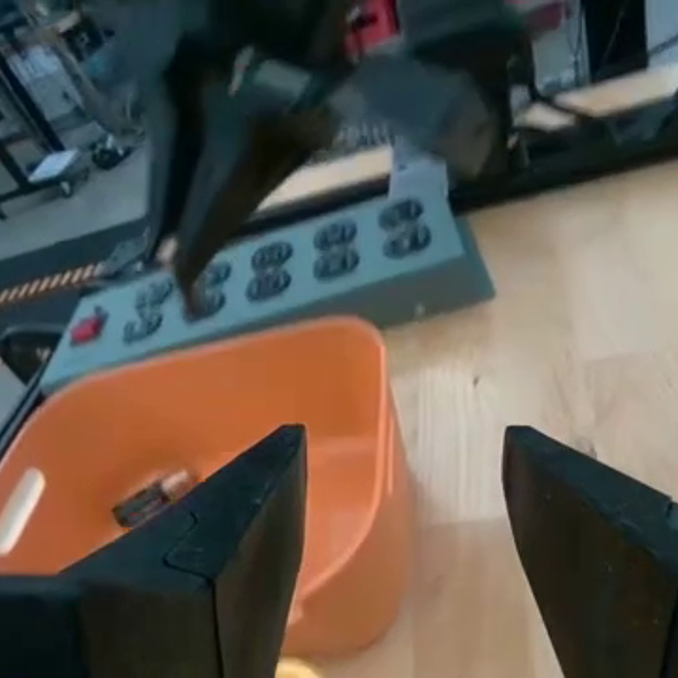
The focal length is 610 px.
1. my fingertips and the orange bin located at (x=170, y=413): how far apart?
0.268 m.
